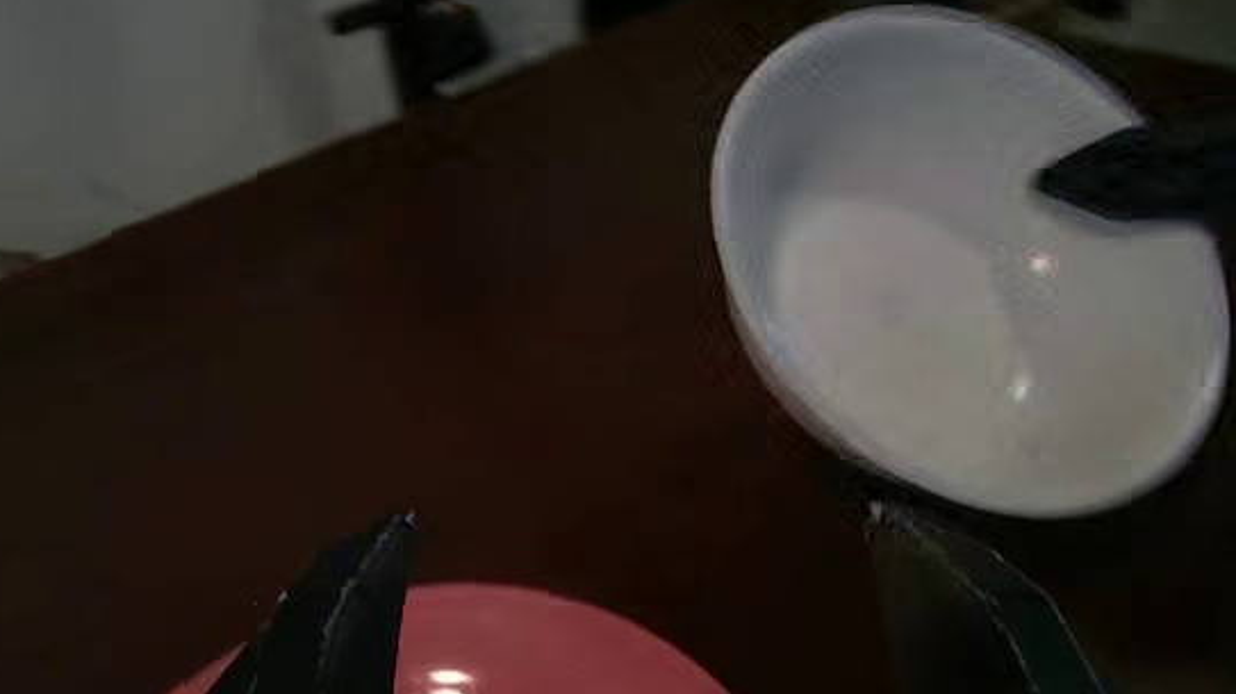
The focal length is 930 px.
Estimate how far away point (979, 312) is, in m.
0.29
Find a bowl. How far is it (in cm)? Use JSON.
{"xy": [970, 321], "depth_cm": 29.2}
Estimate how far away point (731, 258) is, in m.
0.24
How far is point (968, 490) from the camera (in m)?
0.24
